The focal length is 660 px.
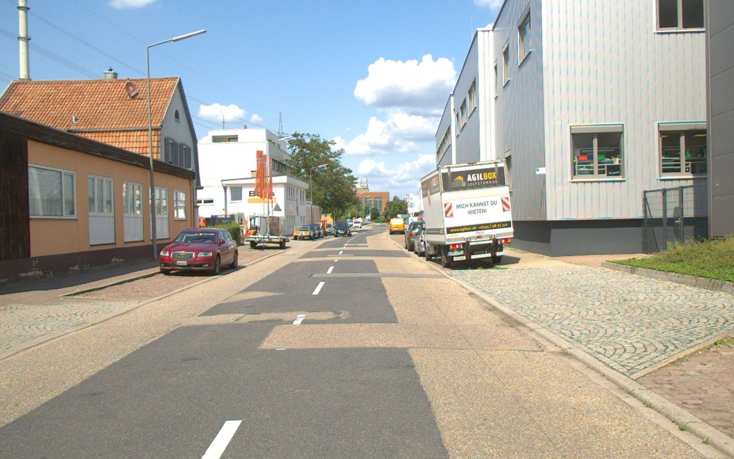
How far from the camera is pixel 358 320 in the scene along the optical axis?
10.3 m

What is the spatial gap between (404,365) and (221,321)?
15.1 ft

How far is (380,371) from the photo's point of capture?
6.69 meters

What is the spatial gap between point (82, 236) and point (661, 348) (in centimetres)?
1797

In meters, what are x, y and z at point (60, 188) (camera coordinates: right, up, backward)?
(-8.99, 1.15, -19.44)

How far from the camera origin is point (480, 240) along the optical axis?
21.2 metres

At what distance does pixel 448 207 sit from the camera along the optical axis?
69.8ft

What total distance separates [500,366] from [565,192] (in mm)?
16718

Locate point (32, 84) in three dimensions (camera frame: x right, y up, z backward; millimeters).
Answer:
(-21175, 8750, -42032)

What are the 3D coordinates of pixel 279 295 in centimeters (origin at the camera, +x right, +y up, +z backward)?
(-190, -136, -1442)

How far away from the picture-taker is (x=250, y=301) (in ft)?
43.1

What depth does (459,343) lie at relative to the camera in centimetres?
844

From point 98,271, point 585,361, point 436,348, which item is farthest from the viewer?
point 98,271

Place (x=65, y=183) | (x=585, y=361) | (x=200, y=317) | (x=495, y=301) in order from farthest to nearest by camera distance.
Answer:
(x=65, y=183) → (x=495, y=301) → (x=200, y=317) → (x=585, y=361)

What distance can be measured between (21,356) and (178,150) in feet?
114

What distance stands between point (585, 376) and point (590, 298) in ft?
18.7

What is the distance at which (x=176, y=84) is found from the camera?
4155 cm

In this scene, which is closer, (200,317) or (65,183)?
(200,317)

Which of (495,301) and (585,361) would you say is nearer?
(585,361)

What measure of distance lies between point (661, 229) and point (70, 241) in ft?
60.4

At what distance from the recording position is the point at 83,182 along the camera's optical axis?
2079cm

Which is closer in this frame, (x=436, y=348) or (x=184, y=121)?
(x=436, y=348)

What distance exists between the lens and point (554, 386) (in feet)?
20.8
